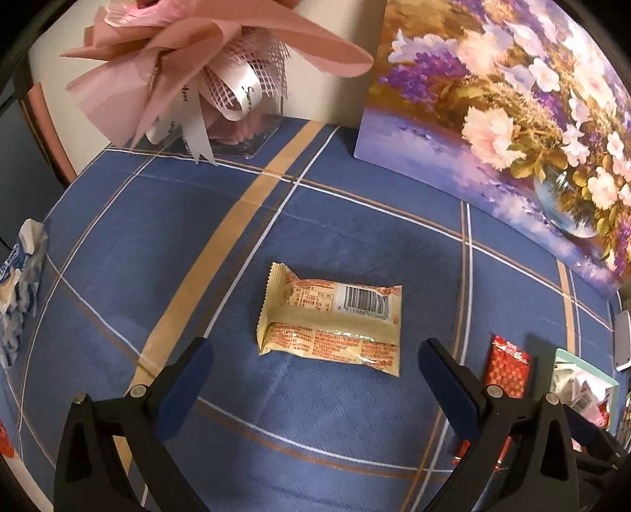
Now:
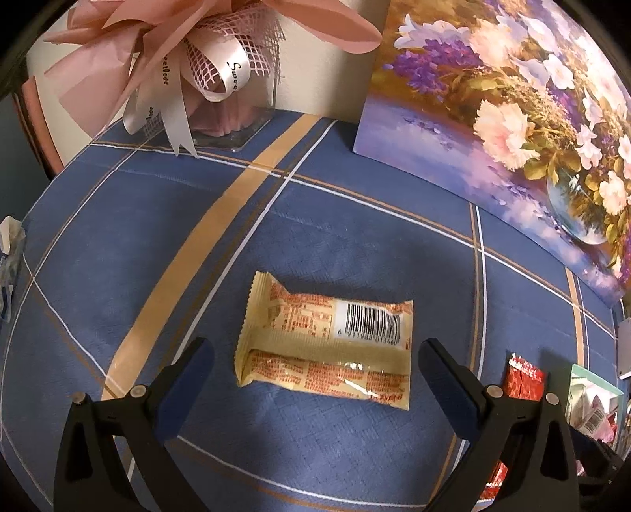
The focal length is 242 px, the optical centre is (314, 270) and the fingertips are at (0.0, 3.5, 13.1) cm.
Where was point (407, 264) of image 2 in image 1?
[400, 256]
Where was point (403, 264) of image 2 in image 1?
[396, 257]
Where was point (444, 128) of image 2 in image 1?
[434, 134]
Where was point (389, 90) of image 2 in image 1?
[385, 101]
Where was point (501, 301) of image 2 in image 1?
[486, 289]
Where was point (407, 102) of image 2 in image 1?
[400, 112]
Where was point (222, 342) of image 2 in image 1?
[245, 320]
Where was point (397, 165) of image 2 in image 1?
[393, 168]
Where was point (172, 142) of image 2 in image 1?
[193, 152]
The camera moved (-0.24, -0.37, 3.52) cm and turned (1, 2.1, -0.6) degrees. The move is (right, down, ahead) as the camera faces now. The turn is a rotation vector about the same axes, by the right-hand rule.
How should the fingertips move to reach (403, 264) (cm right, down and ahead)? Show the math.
Match in image 1: (396, 257)
Lens distortion: small
Corrected for the turn = (396, 257) rotated by (-1, -2.1, 0.6) degrees = (386, 262)
Shift in x = 386 - 403 = -17 px
Pixels from centre = 386 - 314 = 72 px
Depth = (focal length * move right - pixels from centre * move ahead) / shift = (242 * (-0.24) - 72 * 3.52) / (-17) = (-58.08 - 253.44) / (-17) = -311.52 / (-17) = 18.3 cm
Right of the camera ~ 7.0 cm
Down from the camera ~ -0.5 cm
Offset = (right, down, depth) - fingertips = (7.0, -0.5, 18.3) - (0.0, 3.5, 13.1) = (7.0, -4.0, 5.2) cm
Between the fingers? no
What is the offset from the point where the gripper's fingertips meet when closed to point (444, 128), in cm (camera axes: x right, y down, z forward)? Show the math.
Match in image 1: (434, 134)
Lens distortion: too large to triangulate
Depth by eye ~ 18.5 cm
Right of the camera ~ 13.0 cm
Down from the camera ~ -14.2 cm
Offset = (right, down, depth) - fingertips = (13.0, -14.2, 18.5) - (0.0, 3.5, 13.1) = (13.0, -17.7, 5.4) cm
Between the fingers? no
